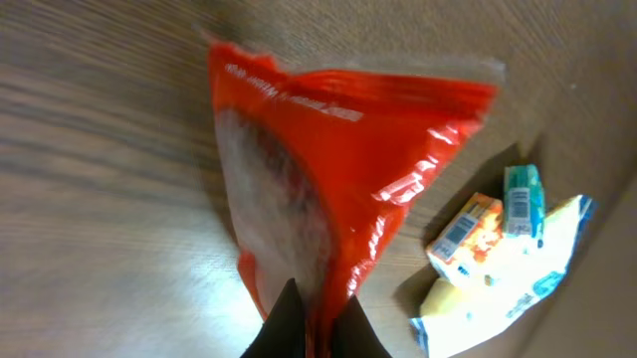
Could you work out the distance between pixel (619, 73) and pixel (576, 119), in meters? 0.09 m
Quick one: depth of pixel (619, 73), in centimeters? 38 cm
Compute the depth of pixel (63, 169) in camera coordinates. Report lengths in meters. 0.13 m
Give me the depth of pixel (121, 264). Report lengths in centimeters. 15 cm
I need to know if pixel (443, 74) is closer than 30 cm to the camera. yes
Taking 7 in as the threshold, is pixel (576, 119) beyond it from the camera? yes
